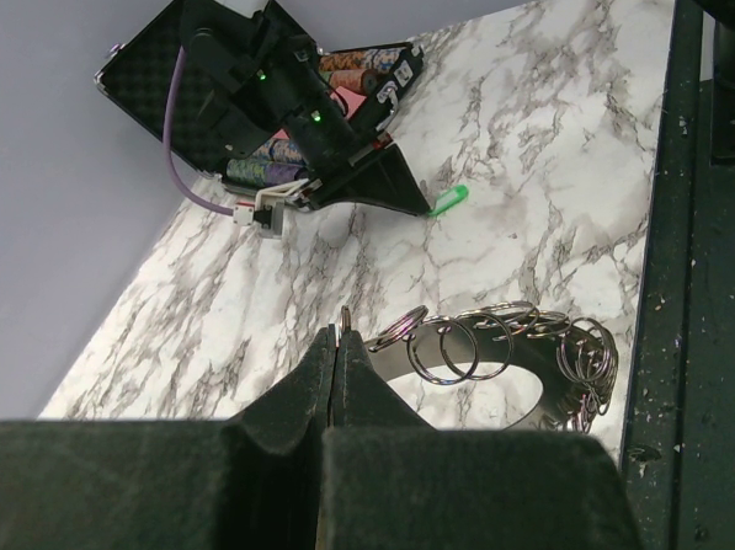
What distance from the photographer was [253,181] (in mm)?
672

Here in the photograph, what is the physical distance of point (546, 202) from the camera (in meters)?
0.452

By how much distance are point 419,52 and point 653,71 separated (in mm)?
308

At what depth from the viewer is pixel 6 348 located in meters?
0.638

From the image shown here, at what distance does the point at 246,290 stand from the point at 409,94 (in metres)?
0.355

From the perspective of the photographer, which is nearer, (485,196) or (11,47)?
(485,196)

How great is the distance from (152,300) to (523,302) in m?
0.527

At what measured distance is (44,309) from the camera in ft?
2.214

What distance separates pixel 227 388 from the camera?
51.0 centimetres

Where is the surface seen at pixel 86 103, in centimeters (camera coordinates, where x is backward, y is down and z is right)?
(-71.6, -25.7, -42.2)

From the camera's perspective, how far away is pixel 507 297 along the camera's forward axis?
412mm

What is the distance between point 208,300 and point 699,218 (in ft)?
1.741

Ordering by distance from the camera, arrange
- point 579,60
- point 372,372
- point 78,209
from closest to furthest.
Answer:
point 372,372
point 579,60
point 78,209

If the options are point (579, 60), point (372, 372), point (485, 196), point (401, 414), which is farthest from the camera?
point (579, 60)

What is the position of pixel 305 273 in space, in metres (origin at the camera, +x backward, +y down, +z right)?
(-0.558, -0.001, -0.071)

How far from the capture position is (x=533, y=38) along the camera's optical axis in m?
0.613

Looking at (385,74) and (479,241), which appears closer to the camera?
(479,241)

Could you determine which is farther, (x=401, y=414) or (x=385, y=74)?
(x=385, y=74)

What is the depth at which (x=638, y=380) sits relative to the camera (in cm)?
32.8

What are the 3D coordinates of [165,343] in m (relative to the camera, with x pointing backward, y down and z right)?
(-0.612, 0.089, -0.259)

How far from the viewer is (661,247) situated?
1.230ft

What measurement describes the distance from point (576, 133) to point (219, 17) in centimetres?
34.9

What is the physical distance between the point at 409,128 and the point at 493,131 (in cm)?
12.3
